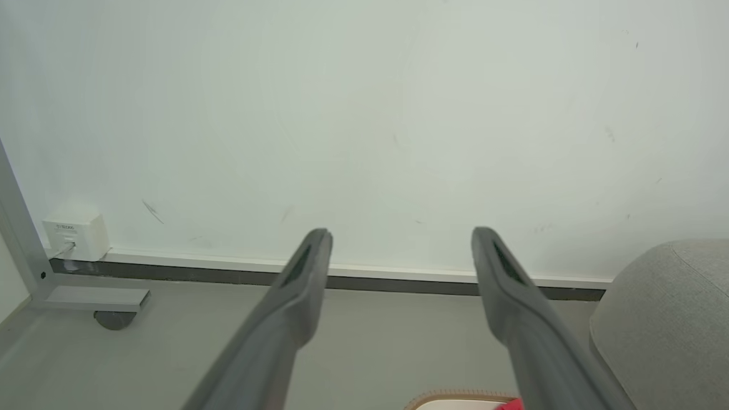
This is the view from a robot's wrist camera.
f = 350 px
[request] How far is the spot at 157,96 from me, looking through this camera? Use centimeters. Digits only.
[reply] 63.4
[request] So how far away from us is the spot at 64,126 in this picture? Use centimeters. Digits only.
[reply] 65.6
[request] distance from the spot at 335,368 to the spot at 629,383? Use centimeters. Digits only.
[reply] 49.8
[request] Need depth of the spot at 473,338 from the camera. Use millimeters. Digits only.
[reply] 740
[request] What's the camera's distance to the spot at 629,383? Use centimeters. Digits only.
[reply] 51.4
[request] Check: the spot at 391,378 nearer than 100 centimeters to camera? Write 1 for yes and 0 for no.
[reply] 1
